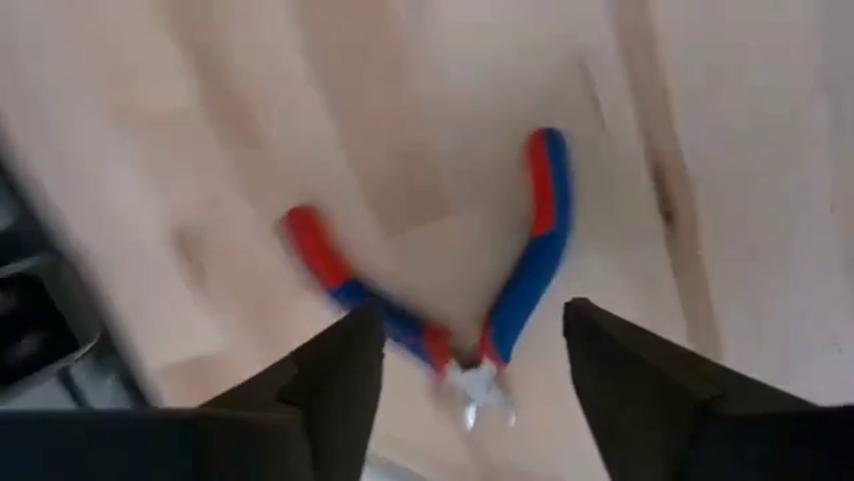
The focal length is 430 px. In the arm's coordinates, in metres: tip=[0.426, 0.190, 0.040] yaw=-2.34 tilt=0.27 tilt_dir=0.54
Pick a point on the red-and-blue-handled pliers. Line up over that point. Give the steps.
Red-and-blue-handled pliers: at (511, 313)
Where the gripper would land: (497, 265)
Gap right in the picture ≈ 0.006 m
Gap up in the picture ≈ -0.016 m
Picture right, in the arm's axes = (cos(yaw), sin(yaw)) = (cos(-2.34), sin(-2.34)) = (-0.696, -0.718)
Picture up, in the arm's axes = (-sin(yaw), cos(yaw)) = (0.718, -0.696)
Move = gap right × picture right + gap up × picture up = 0.006 × (-0.696, -0.718) + (-0.016) × (0.718, -0.696) = (-0.016, 0.007) m
Goal = tip + move = (0.426, 0.190) + (-0.016, 0.007) = (0.410, 0.197) m
Length of the move = √((-0.016)² + 0.007²) = 0.017 m
Lined up before the move (within 0.02 m)? 0.017 < 0.02, so yes
